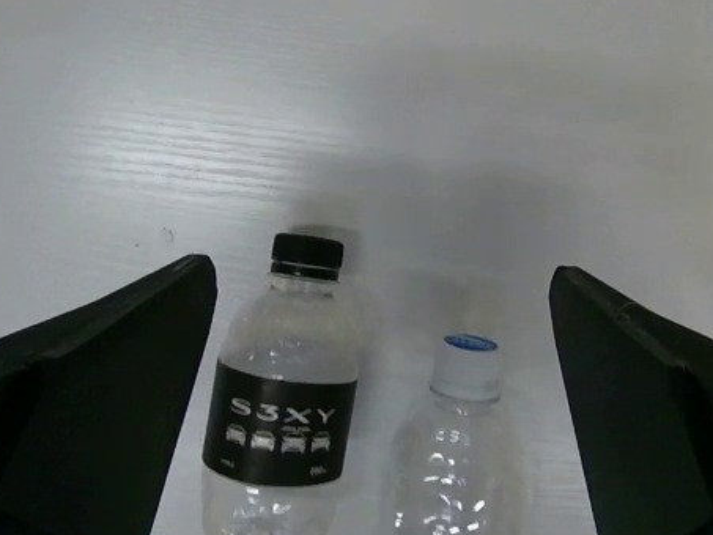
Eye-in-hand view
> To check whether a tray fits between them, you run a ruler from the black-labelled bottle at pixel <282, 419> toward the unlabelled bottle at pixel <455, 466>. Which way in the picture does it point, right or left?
Right
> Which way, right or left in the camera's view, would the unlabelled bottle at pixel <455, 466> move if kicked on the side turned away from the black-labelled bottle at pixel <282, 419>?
Left
